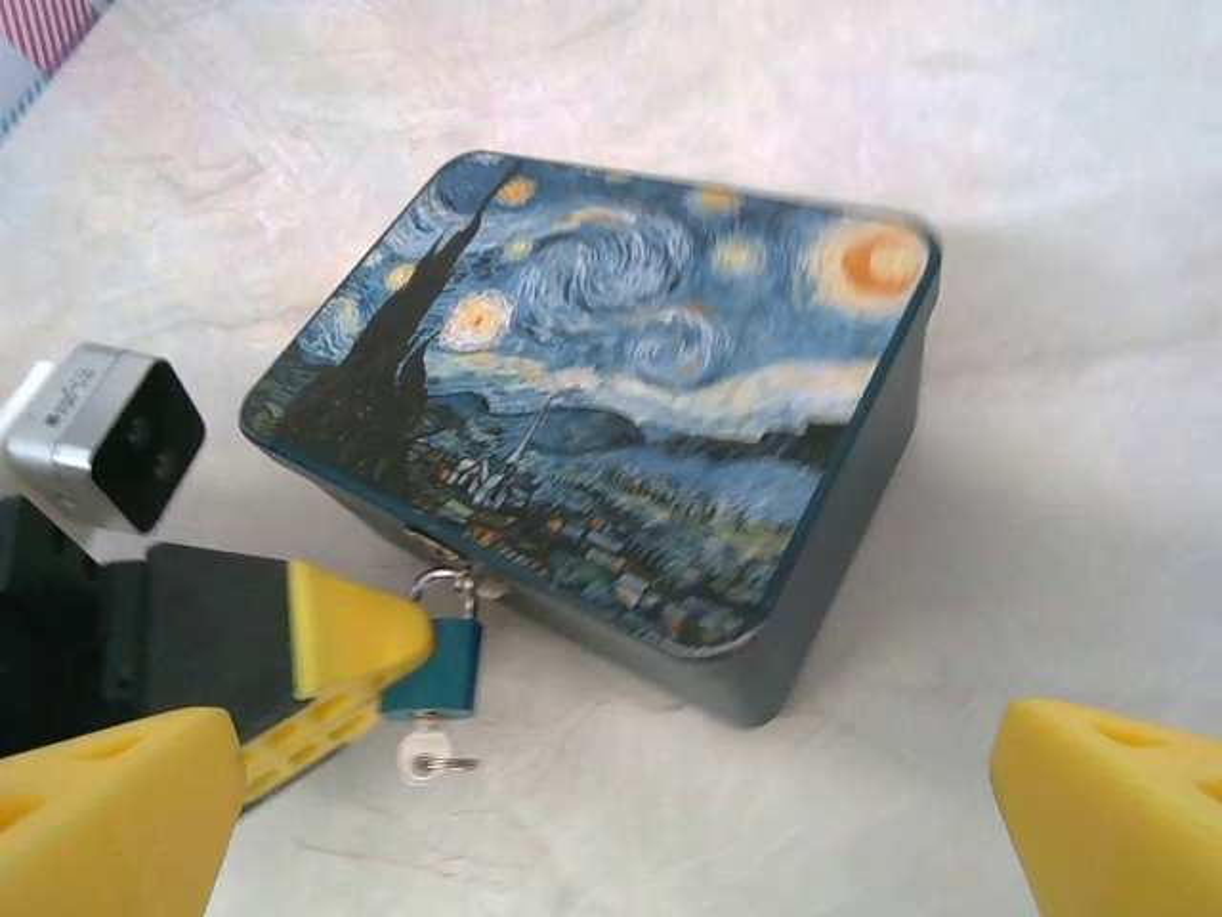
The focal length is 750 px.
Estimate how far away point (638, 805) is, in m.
0.222
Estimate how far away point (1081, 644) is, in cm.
20.4
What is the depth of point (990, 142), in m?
0.288
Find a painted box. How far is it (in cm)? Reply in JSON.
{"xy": [617, 390], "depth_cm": 19.8}
